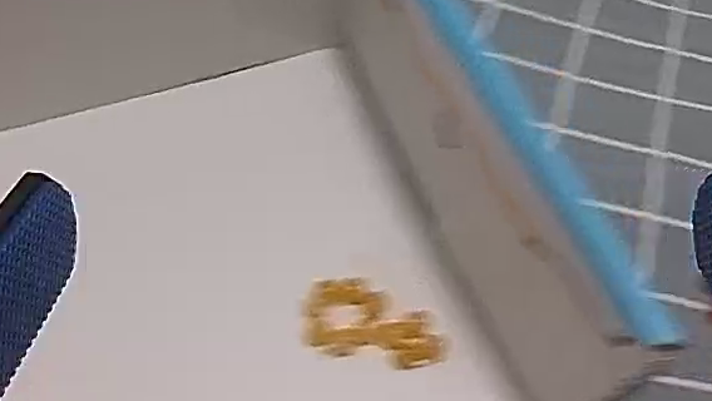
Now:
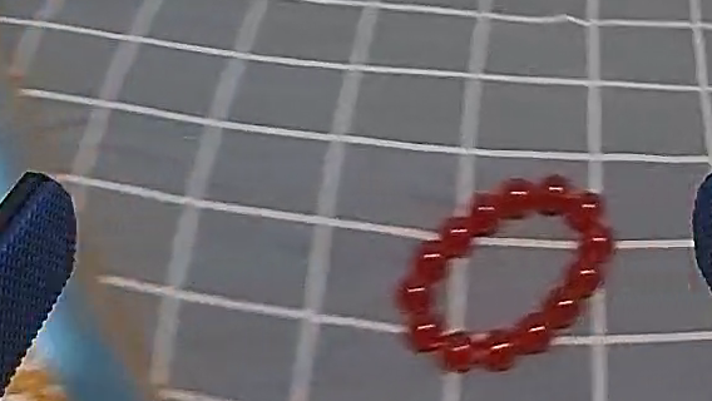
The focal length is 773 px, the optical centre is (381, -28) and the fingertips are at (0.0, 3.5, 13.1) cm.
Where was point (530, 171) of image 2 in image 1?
out of view
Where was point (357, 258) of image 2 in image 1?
[678, 248]
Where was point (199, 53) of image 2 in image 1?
[535, 69]
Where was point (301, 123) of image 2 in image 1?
[627, 137]
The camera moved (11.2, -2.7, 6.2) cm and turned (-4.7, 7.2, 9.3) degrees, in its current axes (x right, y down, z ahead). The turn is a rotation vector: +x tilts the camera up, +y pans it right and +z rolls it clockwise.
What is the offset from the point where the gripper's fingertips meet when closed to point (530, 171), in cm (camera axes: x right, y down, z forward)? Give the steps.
Match in image 1: out of view, so can't triangulate
Estimated depth ≈ 28.3 cm
Right of the camera ≈ 5.7 cm
Down from the camera ≈ 7.5 cm
From the fingertips = (right, down, depth) − fingertips = (5.7, 7.5, 28.3) − (0.0, 3.5, 13.1) = (5.7, 4.0, 15.2) cm
Would the fingertips close on that exact spot? no
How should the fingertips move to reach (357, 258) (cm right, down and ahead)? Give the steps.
Match in image 1: (678, 248)
Lens distortion: too large to triangulate
Estimated depth ≈ 26.0 cm
Right of the camera ≈ -0.8 cm
Down from the camera ≈ 10.1 cm
From the fingertips = (right, down, depth) − fingertips = (-0.8, 10.1, 26.0) − (0.0, 3.5, 13.1) = (-0.8, 6.6, 12.9) cm
Would the fingertips close on that exact spot? no
